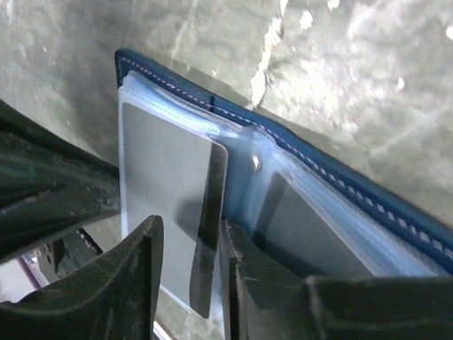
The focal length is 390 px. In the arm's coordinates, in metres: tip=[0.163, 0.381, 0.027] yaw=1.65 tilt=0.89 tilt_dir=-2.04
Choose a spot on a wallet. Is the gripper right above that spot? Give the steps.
Wallet: pixel (218, 165)
Going straight down, the gripper lands at: (205, 218)
Offset right in the picture ≈ 0.006 m
Offset up in the picture ≈ 0.026 m
Picture right, in the arm's axes = (cos(yaw), sin(yaw)) = (cos(1.65), sin(1.65)) = (-0.079, 0.997)
Picture up, in the arm's axes = (-sin(yaw), cos(yaw)) = (-0.997, -0.079)
Move = offset right × picture right + offset up × picture up = 0.006 × (-0.079, 0.997) + 0.026 × (-0.997, -0.079) = (-0.026, 0.004) m
New position = tip + move = (0.163, 0.381) + (-0.026, 0.004) = (0.137, 0.385) m
Length of the move = √((-0.026)² + 0.004²) = 0.026 m
Lined up (within 0.02 m)? 0.026 ≥ 0.02, so no
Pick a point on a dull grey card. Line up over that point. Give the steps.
Dull grey card: pixel (174, 162)
Going straight down, the gripper lands at: (205, 218)
Offset right in the picture ≈ -0.016 m
Offset up in the picture ≈ 0.020 m
Picture right, in the arm's axes = (cos(yaw), sin(yaw)) = (cos(1.65), sin(1.65)) = (-0.079, 0.997)
Picture up, in the arm's axes = (-sin(yaw), cos(yaw)) = (-0.997, -0.079)
Move = offset right × picture right + offset up × picture up = -0.016 × (-0.079, 0.997) + 0.020 × (-0.997, -0.079) = (-0.019, -0.018) m
New position = tip + move = (0.163, 0.381) + (-0.019, -0.018) = (0.144, 0.363) m
Length of the move = √((-0.019)² + (-0.018)²) = 0.026 m
Already lined up (within 0.02 m)? 0.026 ≥ 0.02, so no
